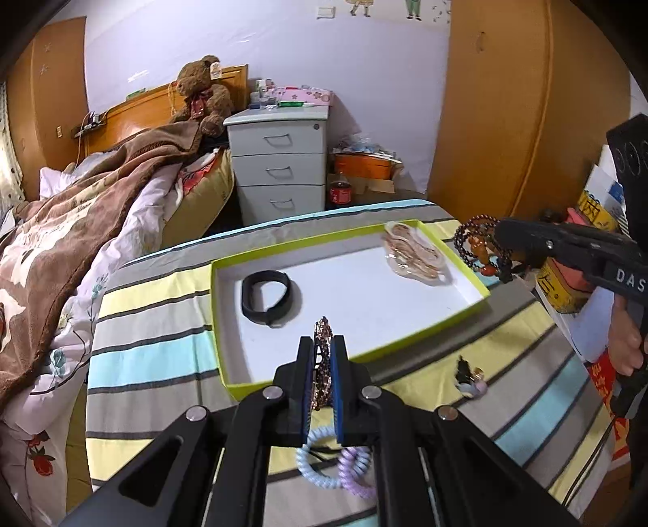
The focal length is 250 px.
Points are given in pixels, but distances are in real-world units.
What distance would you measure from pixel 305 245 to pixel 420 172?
1.368 m

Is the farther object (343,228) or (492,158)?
(492,158)

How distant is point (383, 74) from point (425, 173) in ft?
2.138

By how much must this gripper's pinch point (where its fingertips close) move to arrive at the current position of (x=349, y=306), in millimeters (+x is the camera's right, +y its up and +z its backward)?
(31, 6, -129)

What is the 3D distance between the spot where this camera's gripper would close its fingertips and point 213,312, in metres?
0.127

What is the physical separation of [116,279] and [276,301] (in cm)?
26.1

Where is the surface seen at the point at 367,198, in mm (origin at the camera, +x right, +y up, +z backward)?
(241, 407, -1205)

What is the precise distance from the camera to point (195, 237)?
30.55 inches

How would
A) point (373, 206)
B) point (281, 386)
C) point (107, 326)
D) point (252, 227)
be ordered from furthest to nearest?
1. point (373, 206)
2. point (252, 227)
3. point (107, 326)
4. point (281, 386)

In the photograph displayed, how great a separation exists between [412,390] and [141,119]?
1879 mm

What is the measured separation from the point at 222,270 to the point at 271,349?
0.111 meters

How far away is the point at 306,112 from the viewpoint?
81.7cm

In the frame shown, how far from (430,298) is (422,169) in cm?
135.5

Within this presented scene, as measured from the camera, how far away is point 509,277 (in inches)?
5.69

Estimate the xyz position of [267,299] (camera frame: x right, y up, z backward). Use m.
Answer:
(-0.057, -0.022, -0.262)

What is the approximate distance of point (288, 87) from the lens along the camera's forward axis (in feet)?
3.162

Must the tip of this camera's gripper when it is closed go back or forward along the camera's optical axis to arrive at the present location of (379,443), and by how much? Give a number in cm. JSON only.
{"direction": "back", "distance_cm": 7.2}

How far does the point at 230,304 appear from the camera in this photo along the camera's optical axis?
0.255m

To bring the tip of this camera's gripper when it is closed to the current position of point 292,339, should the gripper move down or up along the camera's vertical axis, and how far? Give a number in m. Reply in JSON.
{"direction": "down", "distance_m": 0.022}

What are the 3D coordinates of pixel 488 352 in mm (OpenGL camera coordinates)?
(182, -79, -216)

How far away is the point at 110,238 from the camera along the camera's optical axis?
1.467 ft

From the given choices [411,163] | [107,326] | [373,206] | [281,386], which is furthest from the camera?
[411,163]

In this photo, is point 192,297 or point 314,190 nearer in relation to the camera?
point 192,297

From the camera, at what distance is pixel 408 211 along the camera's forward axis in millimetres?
407

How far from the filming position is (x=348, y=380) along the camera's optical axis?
3.40 inches

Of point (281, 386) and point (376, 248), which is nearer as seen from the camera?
point (281, 386)

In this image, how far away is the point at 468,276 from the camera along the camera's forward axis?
25.9 cm
